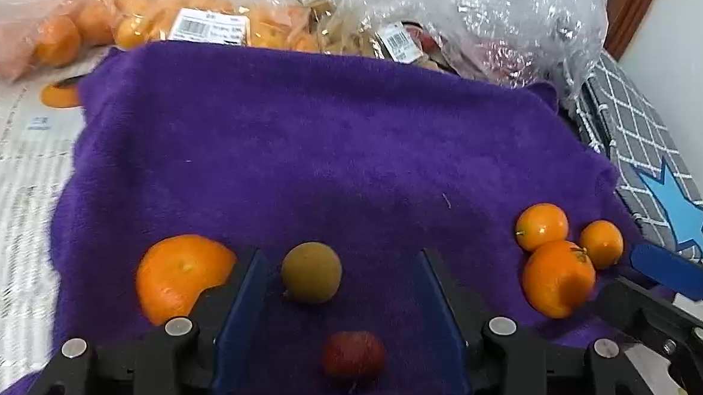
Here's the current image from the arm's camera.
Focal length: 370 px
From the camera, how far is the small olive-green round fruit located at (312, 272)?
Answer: around 14.1 centimetres
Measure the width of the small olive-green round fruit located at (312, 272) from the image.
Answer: around 2.5 centimetres
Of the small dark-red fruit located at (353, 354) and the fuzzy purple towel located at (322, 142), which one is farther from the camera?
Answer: the fuzzy purple towel
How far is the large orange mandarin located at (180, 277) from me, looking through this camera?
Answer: around 11.3 centimetres
